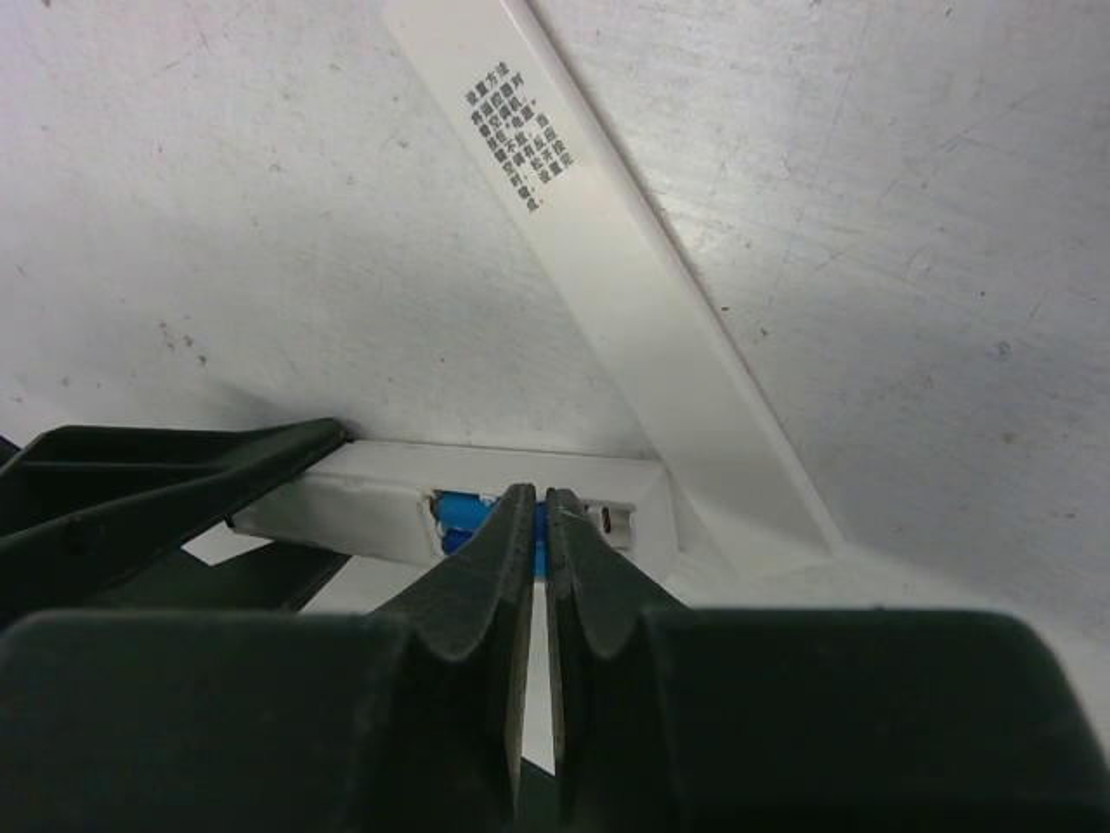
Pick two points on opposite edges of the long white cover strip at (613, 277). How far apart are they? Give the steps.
Real span ~ 2.6 cm
Edges: (570, 305), (669, 242)
Span in the image = sqrt((669 - 570)**2 + (305 - 242)**2) = 117 px
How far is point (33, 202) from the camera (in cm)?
23.5
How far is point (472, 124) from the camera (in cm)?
14.3
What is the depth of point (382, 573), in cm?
24.1
